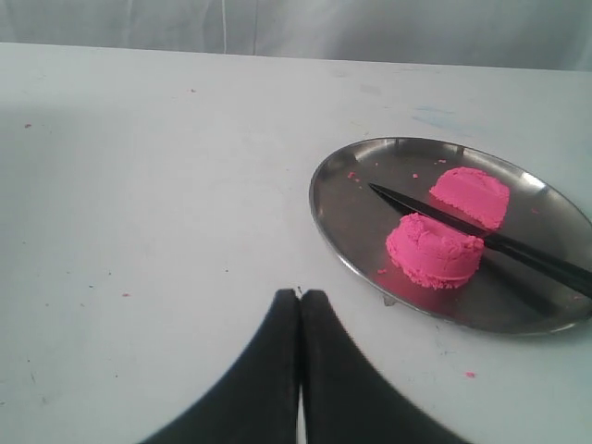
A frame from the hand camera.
1. When the knife at 576,277 is moved to the pink dough at 465,189, does it go right or left in the photo?
left
2. Is the width of the pink dough at 465,189 shorter than 3 cm?
no
3. Relative to the photo, should the knife at 576,277 be pushed down or up so it arrives at the pink dough at 465,189?
up
